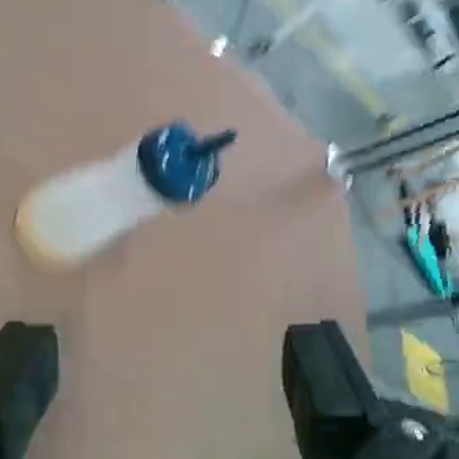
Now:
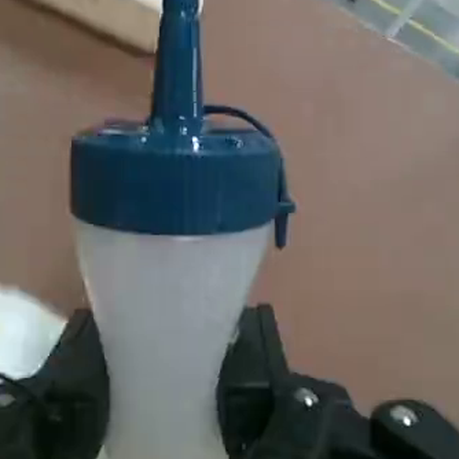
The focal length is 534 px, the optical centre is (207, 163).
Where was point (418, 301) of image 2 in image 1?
[134, 380]
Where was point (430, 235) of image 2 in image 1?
[183, 295]
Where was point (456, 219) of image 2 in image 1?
[226, 276]
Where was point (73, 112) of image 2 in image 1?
out of view
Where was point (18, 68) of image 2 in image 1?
out of view
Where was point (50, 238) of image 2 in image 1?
out of view
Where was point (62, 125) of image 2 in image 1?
out of view
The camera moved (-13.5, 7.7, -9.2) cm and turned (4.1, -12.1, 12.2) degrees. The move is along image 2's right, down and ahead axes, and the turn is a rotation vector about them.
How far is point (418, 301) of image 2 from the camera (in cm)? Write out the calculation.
In image 1: (134, 380)
Lens distortion: small
Corrected for the turn = (134, 380) rotated by (-4.1, 12.1, -12.2) degrees = (299, 425)
Disparity in y = 425 − 301 = 124 px
Pixels from centre = 425 − 163 = 262 px
Depth = (focal length × move down − pixels from centre × move ahead) ÷ disparity = (534 × 7.7 − 262 × (-9.2)) ÷ 124 = (4111.8 − (-2410.4)) ÷ 124 = 6522.2 ÷ 124 = 52.6 cm
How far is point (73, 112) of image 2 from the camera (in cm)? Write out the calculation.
In image 1: out of view, so can't triangulate
Depth by eye ≈ 42.8 cm
